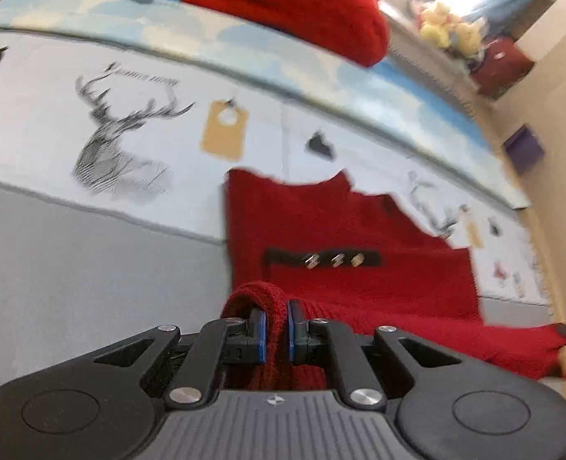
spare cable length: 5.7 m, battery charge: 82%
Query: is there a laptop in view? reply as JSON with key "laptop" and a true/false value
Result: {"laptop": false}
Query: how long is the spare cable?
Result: 5.7 m
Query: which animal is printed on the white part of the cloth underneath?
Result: a deer with antlers
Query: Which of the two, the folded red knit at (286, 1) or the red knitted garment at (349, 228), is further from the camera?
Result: The folded red knit.
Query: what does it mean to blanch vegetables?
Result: boil briefly, then chill in ice water
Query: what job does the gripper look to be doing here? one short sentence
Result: It seems to be folding a red knitted garment.
